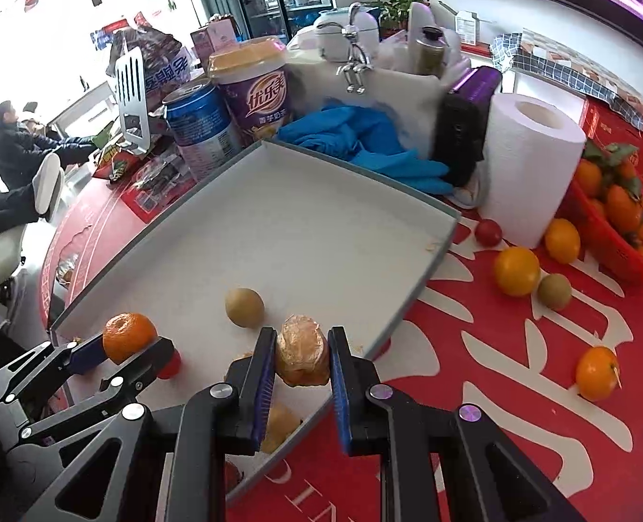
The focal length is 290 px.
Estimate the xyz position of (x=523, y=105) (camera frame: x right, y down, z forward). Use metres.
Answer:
(0.158, -0.118, 0.160)

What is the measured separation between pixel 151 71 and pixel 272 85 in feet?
0.762

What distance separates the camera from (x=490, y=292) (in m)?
0.183

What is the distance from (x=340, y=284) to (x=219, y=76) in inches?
8.70

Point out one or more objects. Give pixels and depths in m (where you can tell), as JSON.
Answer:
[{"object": "papery husked fruit", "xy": [303, 356], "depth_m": 0.105}, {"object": "paper roll", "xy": [529, 165], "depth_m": 0.154}, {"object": "kiwi", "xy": [554, 290]}, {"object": "cherry tomato", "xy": [488, 232], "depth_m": 0.196}]

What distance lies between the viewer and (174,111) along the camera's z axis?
224 millimetres

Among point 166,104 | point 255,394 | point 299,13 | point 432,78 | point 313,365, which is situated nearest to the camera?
point 255,394

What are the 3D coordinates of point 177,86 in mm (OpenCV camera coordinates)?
(-220, -275, 355)

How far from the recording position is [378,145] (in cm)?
24.8

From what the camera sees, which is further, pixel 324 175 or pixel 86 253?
pixel 86 253

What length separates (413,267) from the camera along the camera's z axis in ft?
0.664

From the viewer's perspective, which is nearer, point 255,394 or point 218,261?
point 255,394

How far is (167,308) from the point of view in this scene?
0.209 metres

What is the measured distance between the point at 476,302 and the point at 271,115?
0.827ft

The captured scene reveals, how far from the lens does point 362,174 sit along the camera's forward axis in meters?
0.227

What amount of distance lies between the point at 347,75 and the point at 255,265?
0.605 ft

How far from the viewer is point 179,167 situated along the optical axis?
31.5 cm

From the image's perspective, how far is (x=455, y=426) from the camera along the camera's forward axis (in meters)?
0.064
